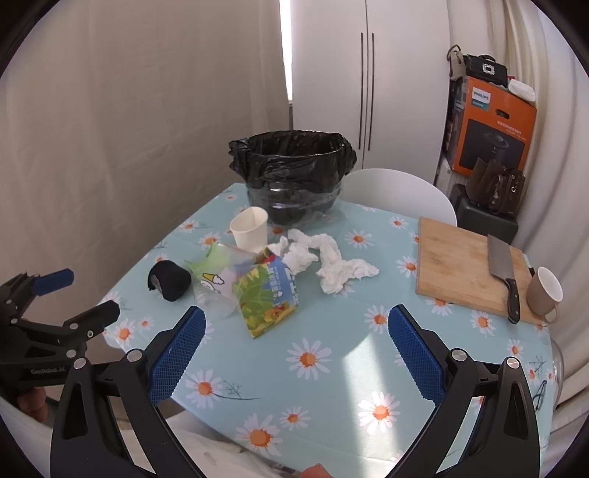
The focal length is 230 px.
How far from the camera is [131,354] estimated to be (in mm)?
63

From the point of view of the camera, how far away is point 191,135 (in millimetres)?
729

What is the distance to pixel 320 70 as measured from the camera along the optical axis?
1.092 metres

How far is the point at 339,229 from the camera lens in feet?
1.712

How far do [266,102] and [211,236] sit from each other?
3.140 feet

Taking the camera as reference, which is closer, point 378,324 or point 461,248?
point 378,324

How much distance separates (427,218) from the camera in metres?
0.515

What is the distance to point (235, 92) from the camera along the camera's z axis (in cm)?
84.3

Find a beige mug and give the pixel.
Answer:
[545,294]

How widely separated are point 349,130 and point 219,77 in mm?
871

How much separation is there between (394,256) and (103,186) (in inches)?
31.11

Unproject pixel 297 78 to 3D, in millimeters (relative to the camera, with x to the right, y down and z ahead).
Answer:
(27, -1073, 1179)

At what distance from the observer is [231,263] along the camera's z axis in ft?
0.998

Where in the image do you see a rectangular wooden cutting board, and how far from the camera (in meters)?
[464,265], 0.384 meters

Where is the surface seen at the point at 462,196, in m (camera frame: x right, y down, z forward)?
(0.813, -0.229, 0.853)

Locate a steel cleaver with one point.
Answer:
[503,272]

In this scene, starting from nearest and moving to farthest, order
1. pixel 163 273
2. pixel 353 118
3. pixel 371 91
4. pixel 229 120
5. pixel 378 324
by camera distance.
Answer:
pixel 378 324 → pixel 163 273 → pixel 229 120 → pixel 371 91 → pixel 353 118

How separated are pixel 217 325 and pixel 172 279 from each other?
0.117 meters

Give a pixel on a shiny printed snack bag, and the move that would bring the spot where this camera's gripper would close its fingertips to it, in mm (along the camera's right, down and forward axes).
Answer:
(267, 298), offset (-37, 37, 174)

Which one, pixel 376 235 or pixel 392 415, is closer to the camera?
pixel 392 415

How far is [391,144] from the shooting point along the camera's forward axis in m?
1.220
